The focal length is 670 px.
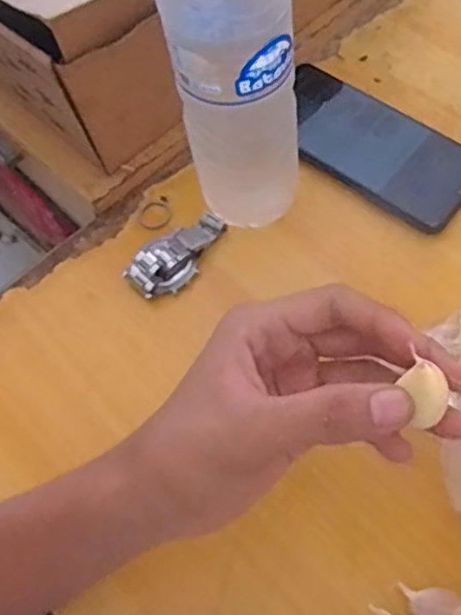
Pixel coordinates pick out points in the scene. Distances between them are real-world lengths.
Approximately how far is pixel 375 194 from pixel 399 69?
0.13m

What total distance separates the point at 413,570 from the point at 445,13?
41.3 cm

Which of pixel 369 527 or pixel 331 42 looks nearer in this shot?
pixel 369 527

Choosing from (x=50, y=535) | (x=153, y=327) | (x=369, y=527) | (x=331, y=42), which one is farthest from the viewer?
(x=331, y=42)

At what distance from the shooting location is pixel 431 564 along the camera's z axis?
1.124 ft

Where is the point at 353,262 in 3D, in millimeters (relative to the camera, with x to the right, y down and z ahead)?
(81, -30, 425)

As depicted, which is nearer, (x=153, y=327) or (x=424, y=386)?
(x=424, y=386)

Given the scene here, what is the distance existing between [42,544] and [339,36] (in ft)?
1.33

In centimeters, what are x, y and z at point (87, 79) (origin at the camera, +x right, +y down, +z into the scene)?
(-8.4, -13.6, 38.8)

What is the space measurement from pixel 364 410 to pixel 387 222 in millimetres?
205

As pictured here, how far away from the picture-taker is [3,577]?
31.5 cm

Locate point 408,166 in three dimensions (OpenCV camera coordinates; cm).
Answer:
(12.1, -9.6, 43.1)

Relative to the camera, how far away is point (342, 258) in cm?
42.8

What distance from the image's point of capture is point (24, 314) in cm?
42.9

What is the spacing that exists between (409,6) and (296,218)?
0.755ft

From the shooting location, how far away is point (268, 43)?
300 mm

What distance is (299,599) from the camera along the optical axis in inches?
13.47

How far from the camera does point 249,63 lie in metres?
0.30

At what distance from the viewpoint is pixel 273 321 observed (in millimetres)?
287

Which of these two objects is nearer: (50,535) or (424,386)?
(424,386)

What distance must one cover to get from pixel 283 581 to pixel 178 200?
0.24 metres

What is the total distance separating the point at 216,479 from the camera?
27.2 cm

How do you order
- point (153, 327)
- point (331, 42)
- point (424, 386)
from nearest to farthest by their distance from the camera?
point (424, 386) < point (153, 327) < point (331, 42)
